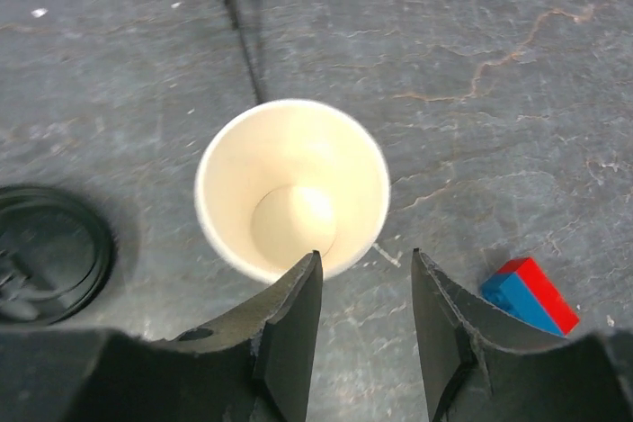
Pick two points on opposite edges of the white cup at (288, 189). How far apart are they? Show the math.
True size ~ 8.8 cm
Opposite edges: (195, 197), (388, 182)
Apparent size = sqrt((388 - 195)**2 + (197 - 182)**2) = 194 px
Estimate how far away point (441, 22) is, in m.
0.375
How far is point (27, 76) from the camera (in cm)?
28.9
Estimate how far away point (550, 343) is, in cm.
6.9
